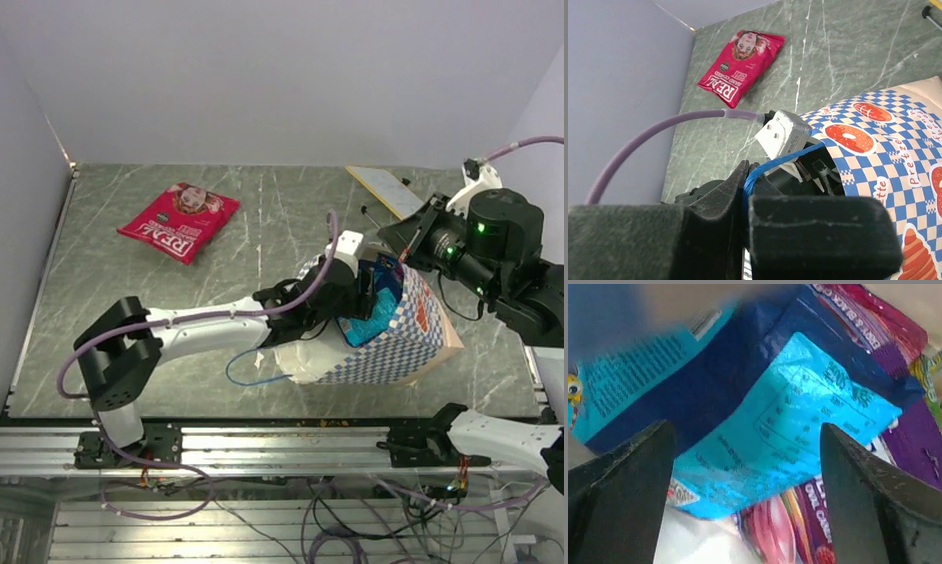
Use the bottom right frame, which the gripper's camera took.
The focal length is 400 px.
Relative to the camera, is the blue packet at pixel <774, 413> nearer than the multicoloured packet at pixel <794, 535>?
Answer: yes
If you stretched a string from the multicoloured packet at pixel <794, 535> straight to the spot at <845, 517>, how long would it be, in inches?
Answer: 5.5
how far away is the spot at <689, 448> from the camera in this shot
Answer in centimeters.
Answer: 21.3
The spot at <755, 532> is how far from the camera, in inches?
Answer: 10.6
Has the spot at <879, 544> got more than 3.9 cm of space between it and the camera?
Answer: yes
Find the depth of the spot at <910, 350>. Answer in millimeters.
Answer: 223
